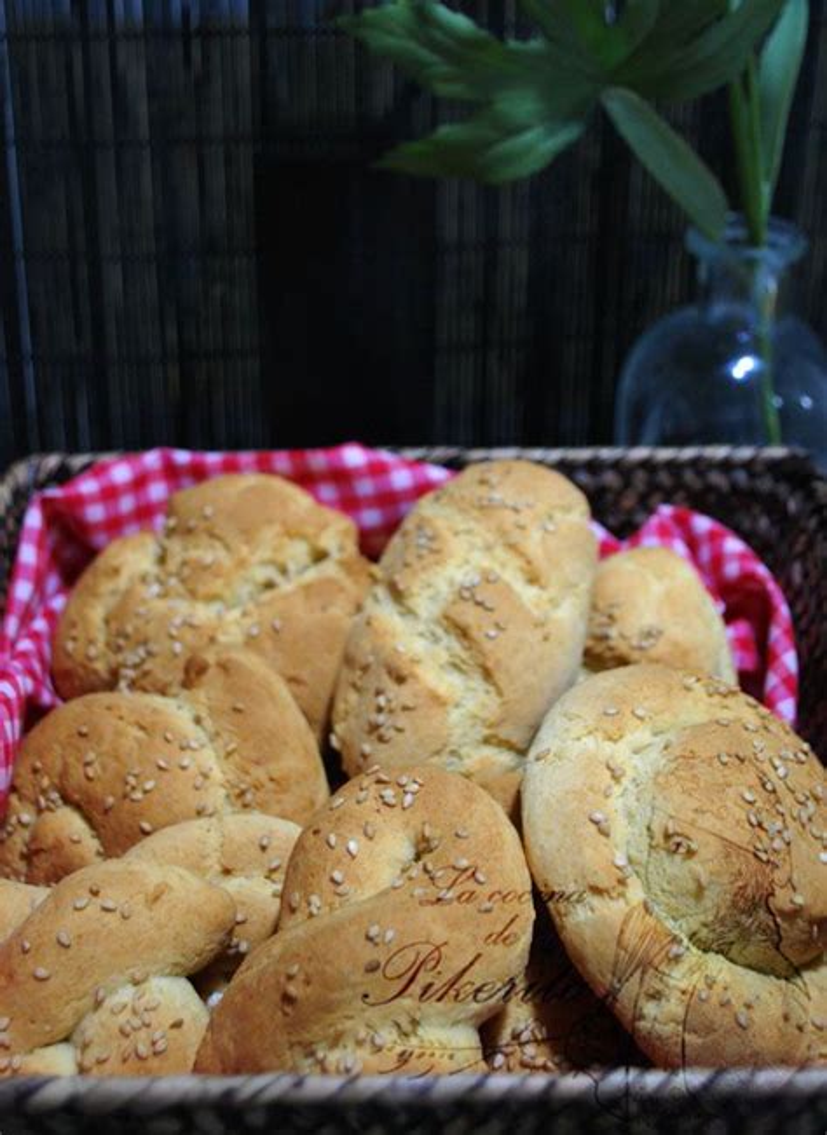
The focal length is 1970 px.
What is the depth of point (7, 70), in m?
0.82
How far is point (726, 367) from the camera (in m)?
0.81
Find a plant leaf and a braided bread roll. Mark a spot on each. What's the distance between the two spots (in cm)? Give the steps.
Plant leaf: pixel (484, 150), depth ≈ 75.9 cm
Braided bread roll: pixel (470, 628), depth ≈ 64.4 cm
Difference across the image ≈ 18.1 cm
Depth difference = 75.9 − 64.4 = 11.5 cm
Total distance = √(difference across the image² + depth difference²) = √(18.1² + 11.5²) = 21.4 cm
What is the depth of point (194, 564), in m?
0.70
